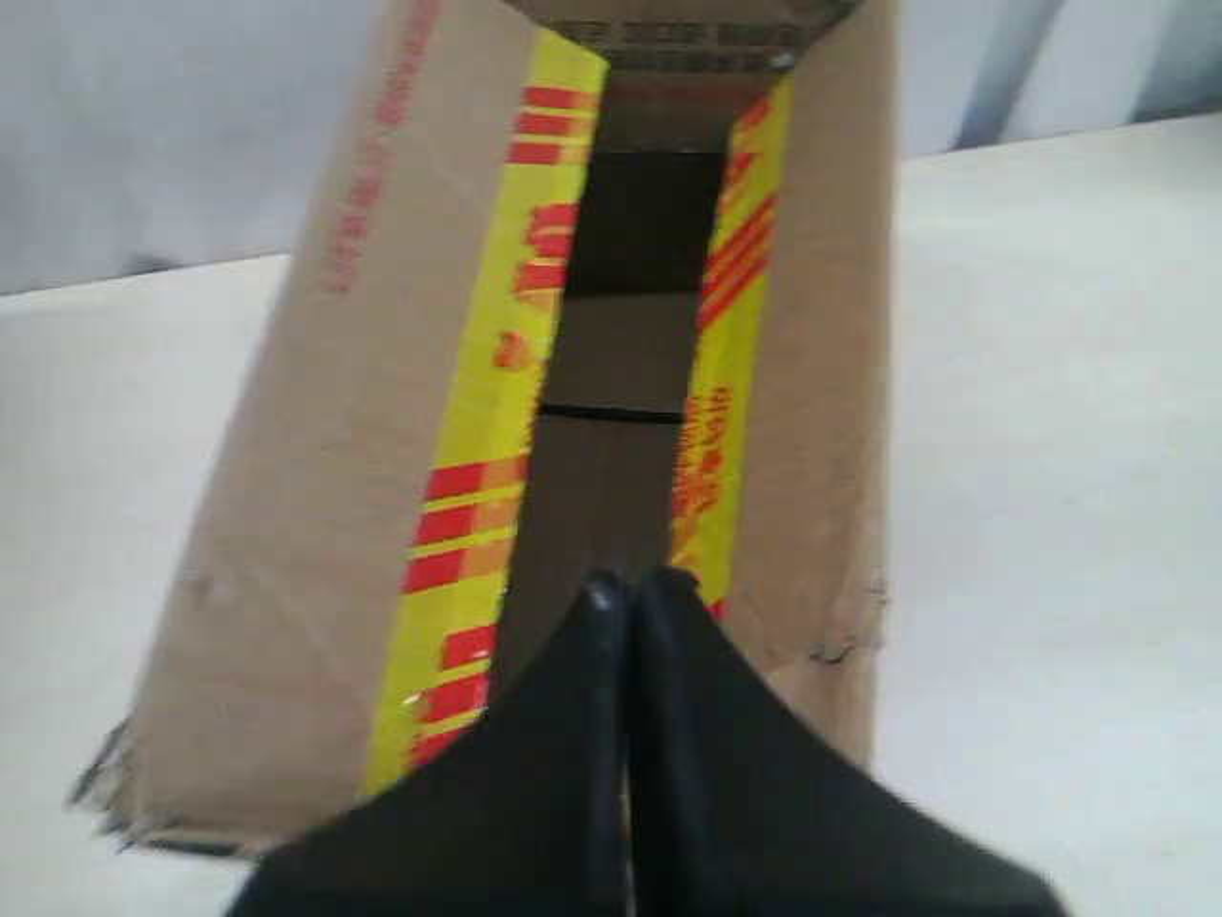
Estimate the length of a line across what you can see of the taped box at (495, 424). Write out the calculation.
True size ≈ 17.9 cm
Endpoints: (233, 419), (884, 432)
Size in pixels = sqrt((884 - 233)^2 + (432 - 419)^2) = 651 px
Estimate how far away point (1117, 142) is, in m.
0.571
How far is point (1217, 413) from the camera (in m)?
0.478
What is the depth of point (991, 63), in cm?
53.6
